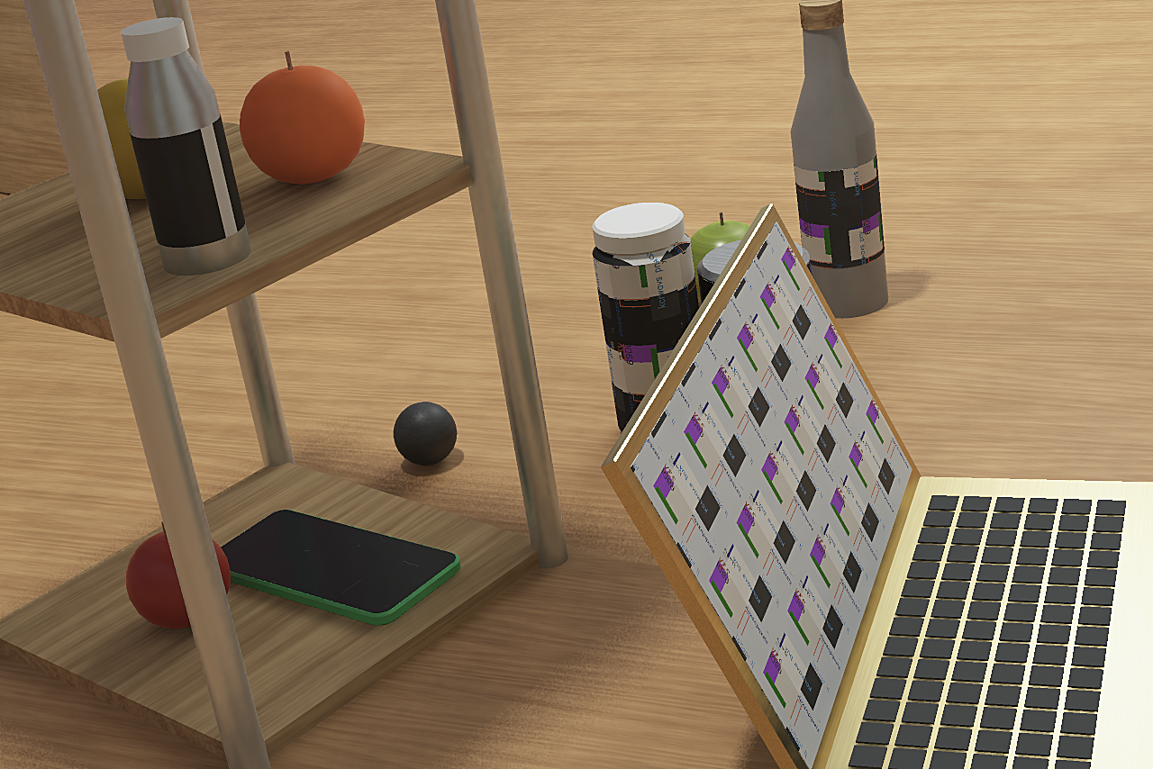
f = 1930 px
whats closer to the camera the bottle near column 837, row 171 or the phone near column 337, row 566 the phone
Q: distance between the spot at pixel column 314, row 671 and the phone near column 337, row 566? 0.3 feet
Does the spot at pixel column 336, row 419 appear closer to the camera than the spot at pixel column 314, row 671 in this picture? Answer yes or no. no
